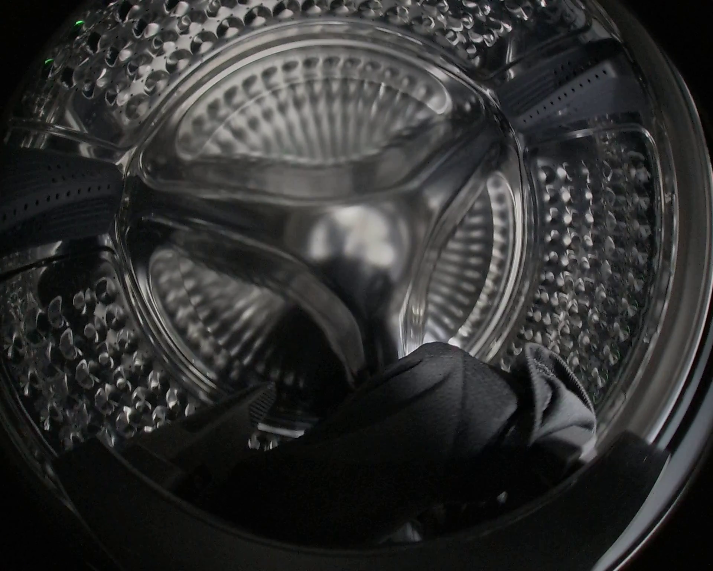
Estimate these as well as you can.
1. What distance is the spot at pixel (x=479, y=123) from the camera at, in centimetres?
Close to 15.3 centimetres.
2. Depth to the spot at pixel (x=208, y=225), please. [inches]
Around 4.6 inches.
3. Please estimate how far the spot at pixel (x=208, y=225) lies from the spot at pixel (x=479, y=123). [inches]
Roughly 11.1 inches.
